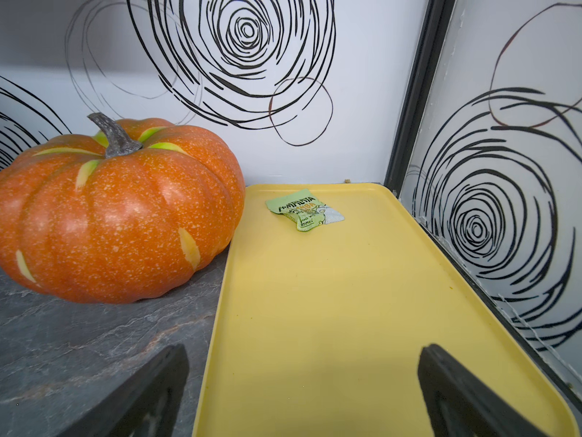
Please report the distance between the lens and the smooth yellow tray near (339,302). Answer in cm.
~25.5 cm
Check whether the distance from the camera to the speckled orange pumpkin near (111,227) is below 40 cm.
yes
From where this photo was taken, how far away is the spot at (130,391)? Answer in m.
~0.071 m
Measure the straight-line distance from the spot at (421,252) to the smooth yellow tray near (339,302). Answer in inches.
~5.6 in
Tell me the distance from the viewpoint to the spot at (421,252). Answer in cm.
~31.4 cm
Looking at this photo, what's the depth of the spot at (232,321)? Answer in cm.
~23.6 cm
